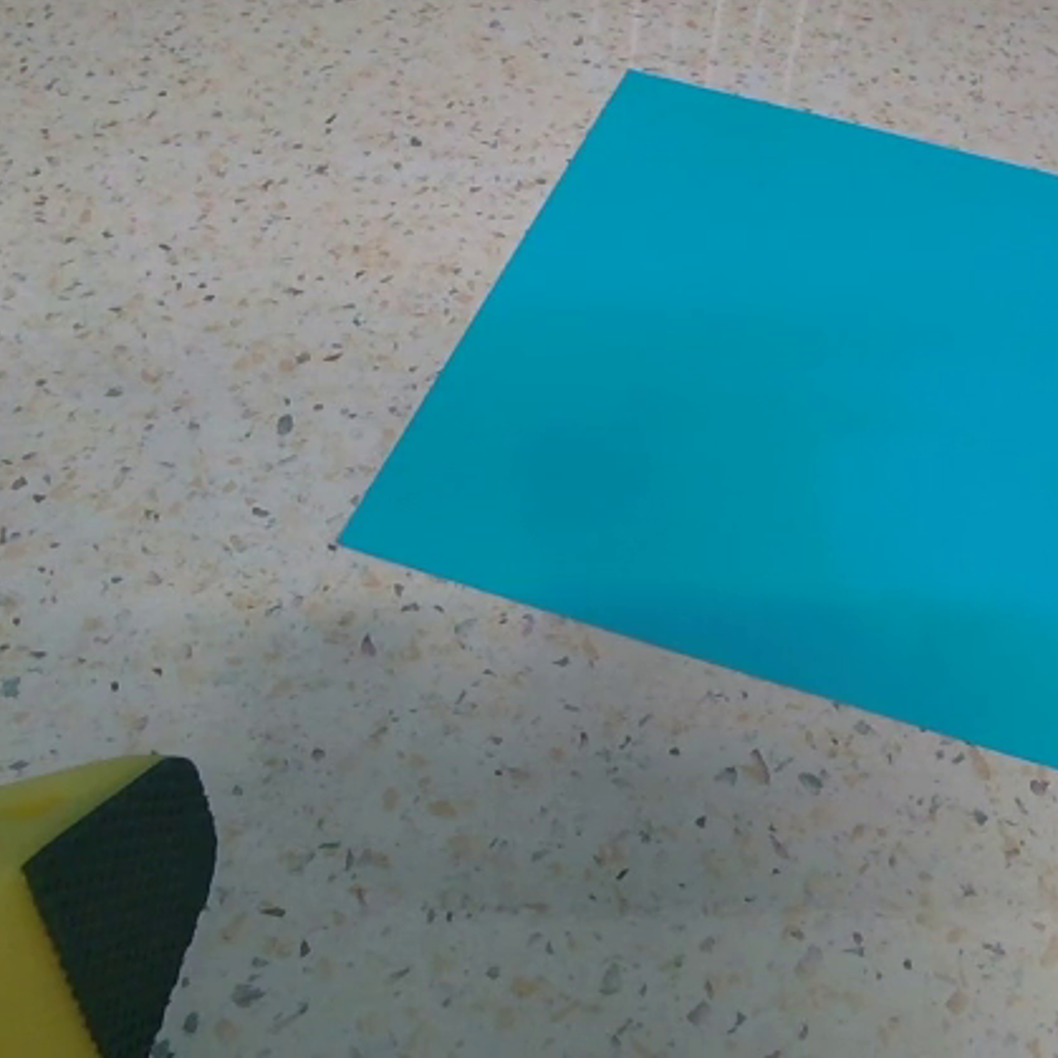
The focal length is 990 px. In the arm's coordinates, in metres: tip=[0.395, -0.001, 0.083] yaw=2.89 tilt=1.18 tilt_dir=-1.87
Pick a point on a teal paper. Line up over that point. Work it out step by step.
Teal paper: at (872, 420)
Where the gripper would land: (627, 987)
Error right in the image ≈ 0.051 m
Error up in the image ≈ 0.118 m
Image right, in the arm's axes = (cos(yaw), sin(yaw)) = (cos(2.89), sin(2.89)) = (-0.969, 0.249)
Image up, in the arm's axes = (-sin(yaw), cos(yaw)) = (-0.249, -0.969)
Move = error right * image right + error up * image up = 0.051 * (-0.969, 0.249) + 0.118 * (-0.249, -0.969) = (-0.079, -0.102) m
New position = tip + move = (0.395, -0.001) + (-0.079, -0.102) = (0.316, -0.103) m
Distance to move = sqrt((-0.079)^2 + (-0.102)^2) = 0.129 m
Lined up before moving (within 0.02 m)? 0.129 >= 0.02, so no
